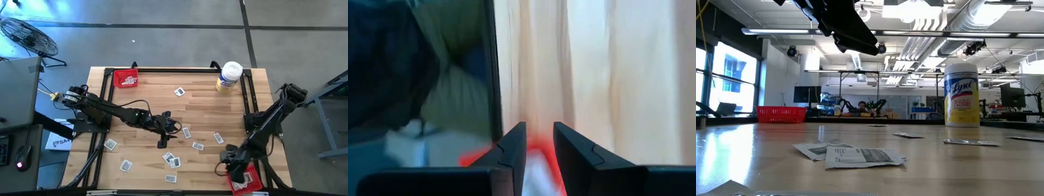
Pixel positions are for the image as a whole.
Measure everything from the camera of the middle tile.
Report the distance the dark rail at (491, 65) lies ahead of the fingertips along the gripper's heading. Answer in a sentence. Depth-wise, along the approach, the dark rail at (491, 65) lies in front of the fingers by 13.3 cm.
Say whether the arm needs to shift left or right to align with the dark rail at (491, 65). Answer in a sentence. To line up with the dark rail at (491, 65), the gripper must shift left.
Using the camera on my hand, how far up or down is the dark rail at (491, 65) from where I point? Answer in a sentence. To line the gripper up with the dark rail at (491, 65) in its own frame, it must move 1.6 cm up.
